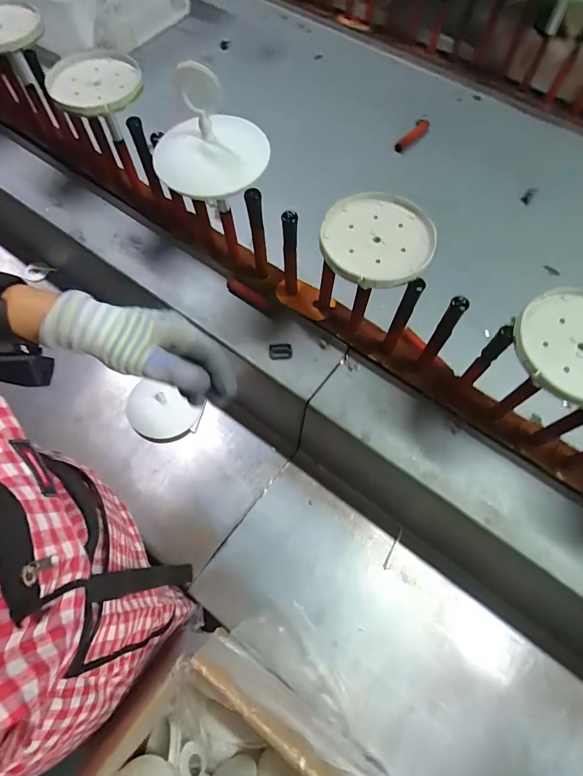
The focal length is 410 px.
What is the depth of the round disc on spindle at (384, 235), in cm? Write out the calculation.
Edges: (319, 241), (436, 241)
Actual span ≈ 11.6 cm
Span in the image = 436 - 319 = 117 px
Distance from the camera = focal length × actual span / span in the image = 410 × 11.6 / 117 = 40.6 cm
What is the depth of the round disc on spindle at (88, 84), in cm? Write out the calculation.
Edges: (45, 83), (143, 84)
Actual span ≈ 12.0 cm
Span in the image = √((143 - 45)² + (84 - 83)²) = 98 px
Distance from the camera = focal length × actual span / span in the image = 410 × 12.0 / 98 = 50.2 cm
